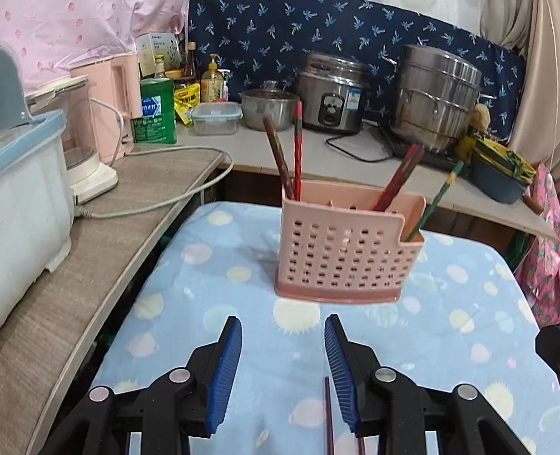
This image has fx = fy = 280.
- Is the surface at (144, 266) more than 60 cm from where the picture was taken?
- no
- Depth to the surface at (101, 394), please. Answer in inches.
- The surface at (101, 394) sits about 2.3 in away.
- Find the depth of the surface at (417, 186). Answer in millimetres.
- Roughly 641 mm.
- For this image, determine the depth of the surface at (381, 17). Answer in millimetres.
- 799 mm or so.
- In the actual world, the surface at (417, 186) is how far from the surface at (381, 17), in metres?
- About 0.729 m, straight-line.
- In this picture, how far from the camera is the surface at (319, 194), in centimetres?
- Roughly 35.0 cm.
